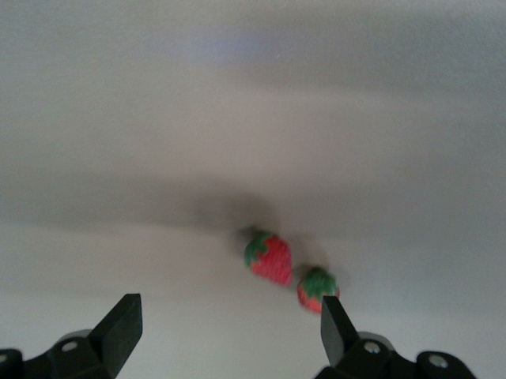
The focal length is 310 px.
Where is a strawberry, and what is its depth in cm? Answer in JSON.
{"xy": [267, 254], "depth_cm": 20.4}
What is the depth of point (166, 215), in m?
0.22
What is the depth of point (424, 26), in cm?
15.1
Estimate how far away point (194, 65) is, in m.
0.16
